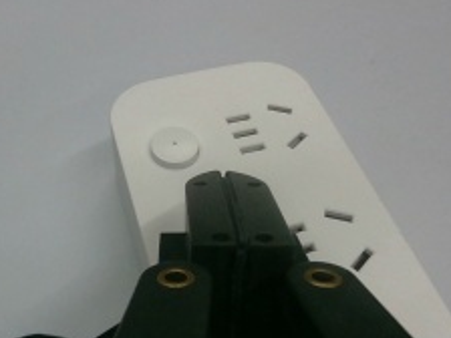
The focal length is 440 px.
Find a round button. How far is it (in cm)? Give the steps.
Location: (174, 145)
Opposite edges: (152, 147), (198, 147)
Size in the image = 198 - 152 = 46 px
Actual size ≈ 1.4 cm
Distance = focal length * actual size / size in the image = 440 * 1.4 / 46 = 13.4 cm
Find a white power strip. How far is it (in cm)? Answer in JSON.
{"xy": [234, 117], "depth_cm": 14.0}
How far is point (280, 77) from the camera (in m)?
0.150
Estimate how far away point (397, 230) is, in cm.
11.9
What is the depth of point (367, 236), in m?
0.118
